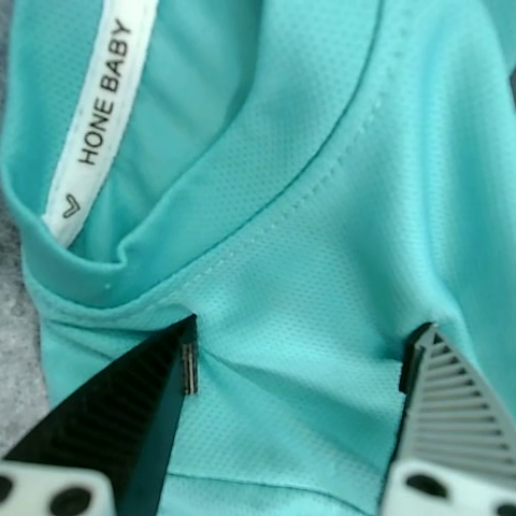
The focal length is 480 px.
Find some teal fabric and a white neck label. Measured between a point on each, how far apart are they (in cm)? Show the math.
Teal fabric: pixel (344, 198), depth ≈ 10.6 cm
White neck label: pixel (119, 51), depth ≈ 9.7 cm
Offset across the image ≈ 5.5 cm
Depth offset = 10.6 − 9.7 = 0.9 cm
Straight-line distance = √(offset across the image² + depth offset²) = √(5.5² + 0.9²) = 5.6 cm
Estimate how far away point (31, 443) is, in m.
0.083
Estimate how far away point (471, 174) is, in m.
0.107
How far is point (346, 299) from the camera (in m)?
0.116
